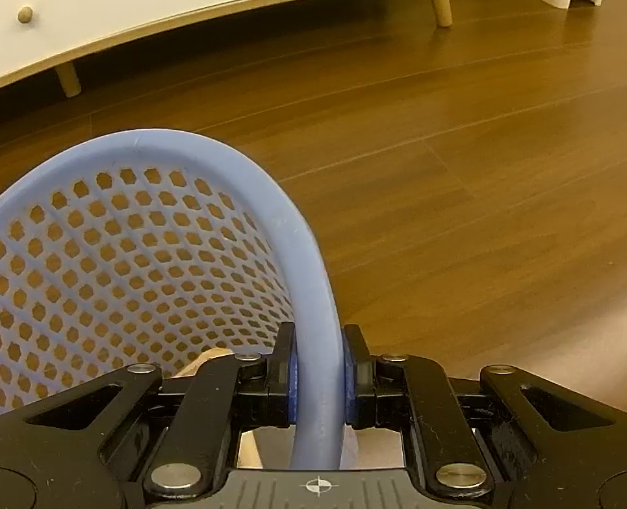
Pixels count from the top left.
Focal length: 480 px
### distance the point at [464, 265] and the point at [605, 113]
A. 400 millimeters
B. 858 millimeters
A

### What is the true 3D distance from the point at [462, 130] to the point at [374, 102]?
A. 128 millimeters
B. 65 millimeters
A

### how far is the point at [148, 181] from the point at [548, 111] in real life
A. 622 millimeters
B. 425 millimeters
A

